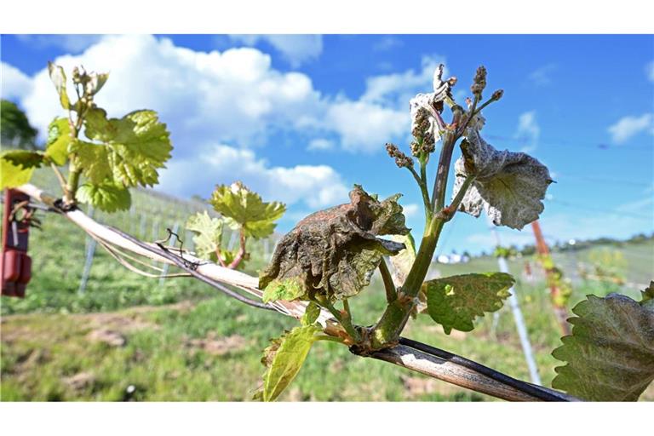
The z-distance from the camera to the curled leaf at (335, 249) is 0.35 m.
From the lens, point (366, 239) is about 0.35 m away.
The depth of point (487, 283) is 0.45 m.
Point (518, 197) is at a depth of 0.44 m.
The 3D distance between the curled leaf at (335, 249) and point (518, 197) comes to 0.14 m.
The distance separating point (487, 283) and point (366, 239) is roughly 0.13 m.
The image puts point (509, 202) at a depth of 0.44 m.
